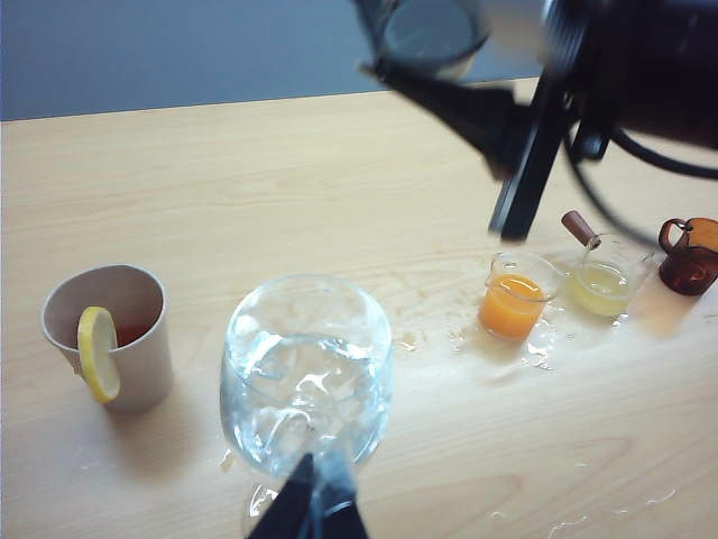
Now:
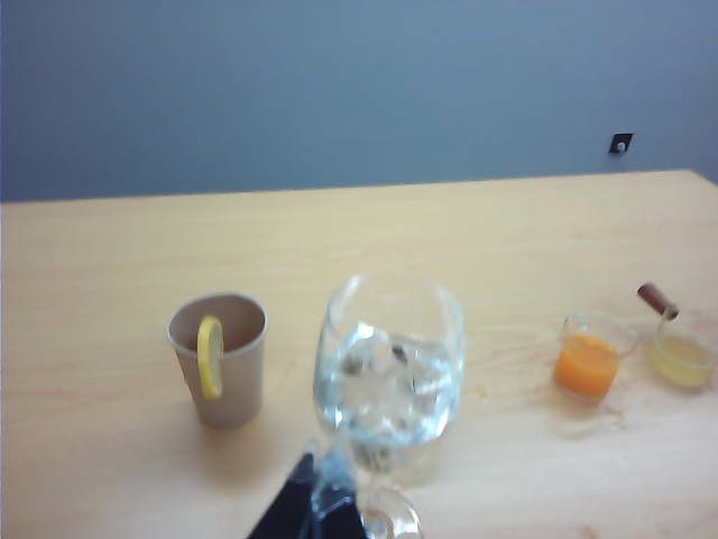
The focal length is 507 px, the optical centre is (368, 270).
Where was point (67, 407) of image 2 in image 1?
out of view
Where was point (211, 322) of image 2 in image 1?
[94, 315]
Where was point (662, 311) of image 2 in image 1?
[585, 242]
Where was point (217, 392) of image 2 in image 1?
[111, 394]
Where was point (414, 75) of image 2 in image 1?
out of view
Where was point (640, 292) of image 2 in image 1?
[564, 221]
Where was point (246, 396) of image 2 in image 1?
[152, 382]
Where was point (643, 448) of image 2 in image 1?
[564, 387]
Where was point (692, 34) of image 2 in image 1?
out of view
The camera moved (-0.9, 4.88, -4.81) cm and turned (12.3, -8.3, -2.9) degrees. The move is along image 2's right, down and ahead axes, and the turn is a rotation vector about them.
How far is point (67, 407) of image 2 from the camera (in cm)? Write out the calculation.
Same point in image 1: out of view, so can't triangulate
Depth ≈ 42.7 cm
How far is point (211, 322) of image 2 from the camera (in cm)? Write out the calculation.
Same point in image 1: (94, 315)
Lens distortion: small
Without the rotation = (94, 315) rotated by (-12.3, 8.3, 2.9) degrees = (170, 410)
Parallax in y = 410 - 322 = 88 px
Pixels from centre = 410 - 270 = 140 px
Depth = (focal length * move down - pixels from centre * move ahead) / parallax = (507 * 4.88 - 140 * (-4.81)) / 88 = (2474.16 - (-673.4)) / 88 = 3147.56 / 88 = 35.8 cm
